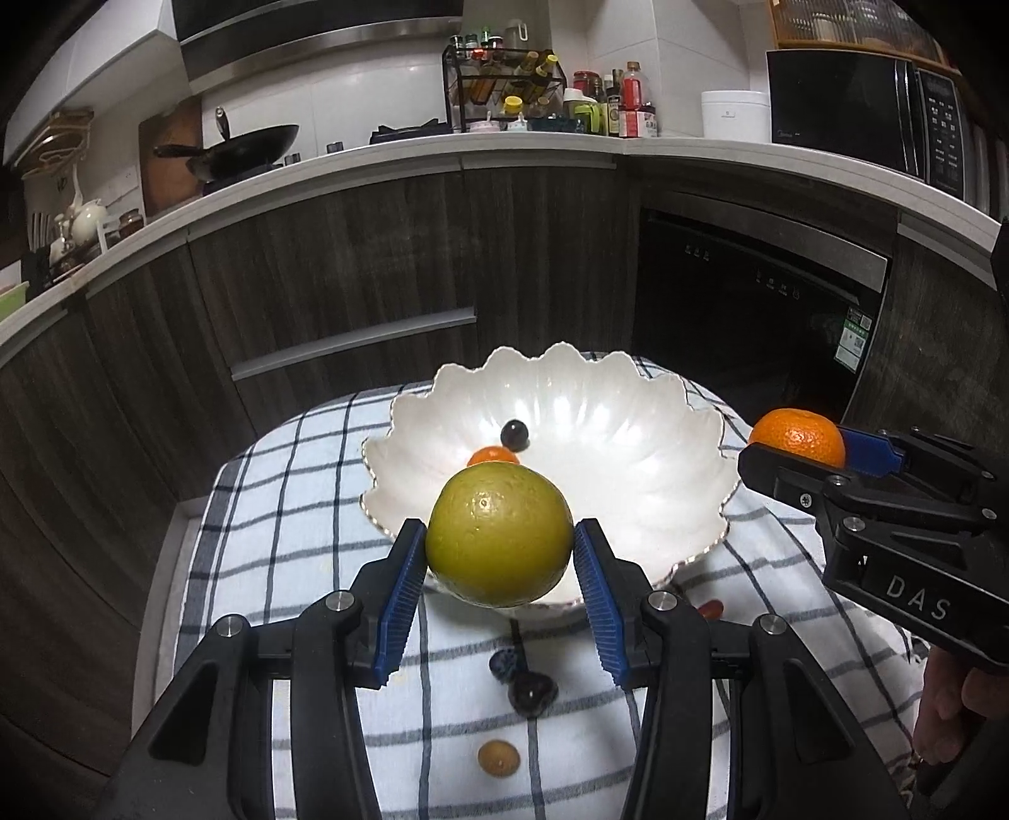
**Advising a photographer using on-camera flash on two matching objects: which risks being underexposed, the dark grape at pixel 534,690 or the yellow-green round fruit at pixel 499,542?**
the dark grape

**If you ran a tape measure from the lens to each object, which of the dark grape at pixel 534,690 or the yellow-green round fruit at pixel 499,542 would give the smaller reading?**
the yellow-green round fruit

